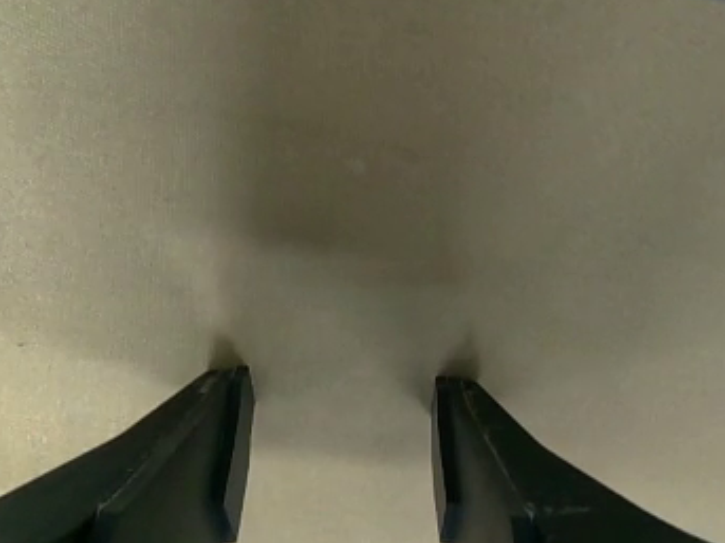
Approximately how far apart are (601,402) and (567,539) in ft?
0.25

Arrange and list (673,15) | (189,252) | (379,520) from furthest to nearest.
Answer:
(379,520), (189,252), (673,15)

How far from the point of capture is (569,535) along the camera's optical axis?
2.99 inches

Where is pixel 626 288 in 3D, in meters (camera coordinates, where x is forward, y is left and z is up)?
(0.130, -0.041, -0.003)

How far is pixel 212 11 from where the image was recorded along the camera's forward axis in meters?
0.10

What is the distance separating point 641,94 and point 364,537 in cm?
11.4

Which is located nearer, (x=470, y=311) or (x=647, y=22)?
(x=647, y=22)

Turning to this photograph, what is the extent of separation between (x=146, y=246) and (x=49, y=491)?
1.81 inches

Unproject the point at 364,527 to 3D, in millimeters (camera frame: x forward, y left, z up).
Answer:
(177, 0, -55)

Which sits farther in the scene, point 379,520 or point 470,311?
point 379,520

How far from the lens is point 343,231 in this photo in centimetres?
12.4

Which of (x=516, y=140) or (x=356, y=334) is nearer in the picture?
(x=516, y=140)

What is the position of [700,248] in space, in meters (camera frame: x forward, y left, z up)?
(0.124, -0.051, 0.003)

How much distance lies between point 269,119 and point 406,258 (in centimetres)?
3.1

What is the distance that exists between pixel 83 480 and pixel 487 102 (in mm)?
68

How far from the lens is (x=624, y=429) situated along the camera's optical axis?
6.01 inches

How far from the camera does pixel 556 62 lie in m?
0.10

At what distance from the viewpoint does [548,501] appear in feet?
0.28

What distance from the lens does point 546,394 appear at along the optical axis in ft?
0.48

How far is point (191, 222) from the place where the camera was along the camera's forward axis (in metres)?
0.12

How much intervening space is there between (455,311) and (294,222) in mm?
31

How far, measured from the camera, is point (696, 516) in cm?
17.1

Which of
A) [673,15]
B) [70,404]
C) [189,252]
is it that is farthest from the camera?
[70,404]
